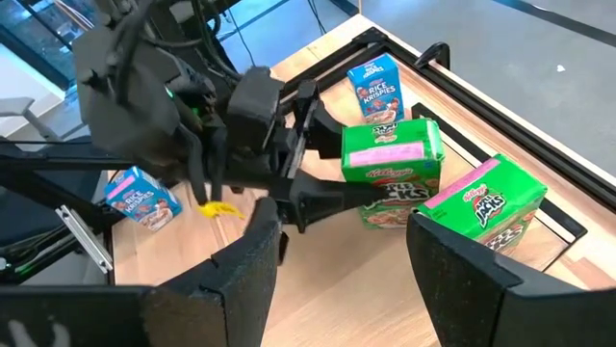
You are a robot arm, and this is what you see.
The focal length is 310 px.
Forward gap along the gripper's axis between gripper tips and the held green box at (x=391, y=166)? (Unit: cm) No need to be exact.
12
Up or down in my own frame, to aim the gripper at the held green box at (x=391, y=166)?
down
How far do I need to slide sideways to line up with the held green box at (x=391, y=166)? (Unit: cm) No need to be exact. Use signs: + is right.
5
